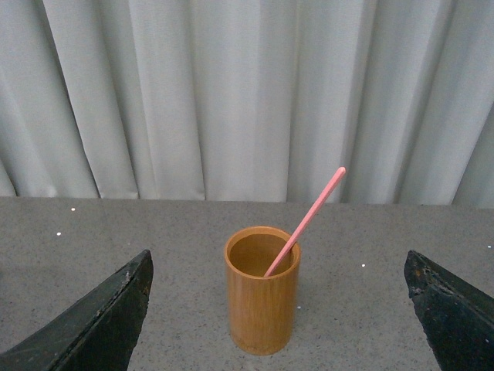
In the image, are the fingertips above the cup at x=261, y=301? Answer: Yes.
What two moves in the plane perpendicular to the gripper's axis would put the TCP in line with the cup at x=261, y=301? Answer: 0.6cm to the right, 18.4cm down.
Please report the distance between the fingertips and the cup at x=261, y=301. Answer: Around 22.9cm.
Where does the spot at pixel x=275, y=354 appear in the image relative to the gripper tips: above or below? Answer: Below.
